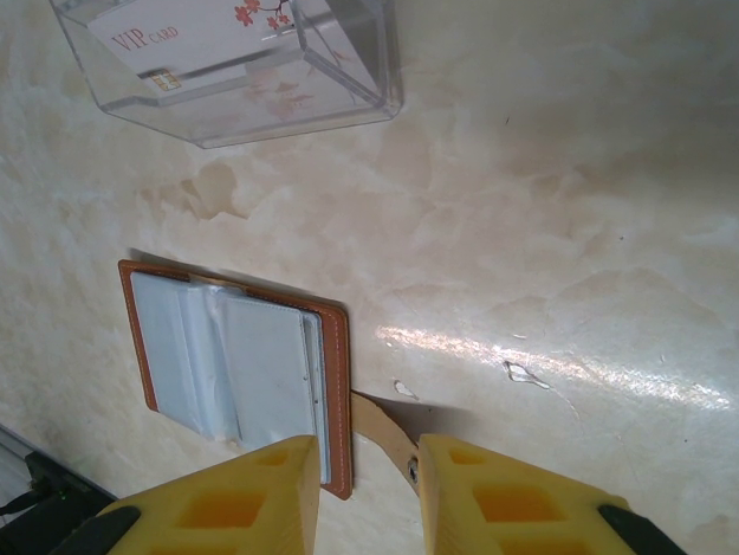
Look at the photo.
Input: Would point (688, 111) be more than 200 mm from the camera in this shot?
Output: Nope.
Input: checking depth order, point (658, 352) or point (287, 483) nearer the camera?
Output: Point (287, 483).
Input: From the camera, how far is point (286, 458)? I need it in millimeters.
Output: 78 mm.
Input: Where along the depth axis is point (77, 517), counting from the camera? I need it in millimeters.
Output: 426 mm.
Input: Please determine how far apart point (688, 111) and point (598, 348) are. I need it in millimeters.
Output: 73 mm.
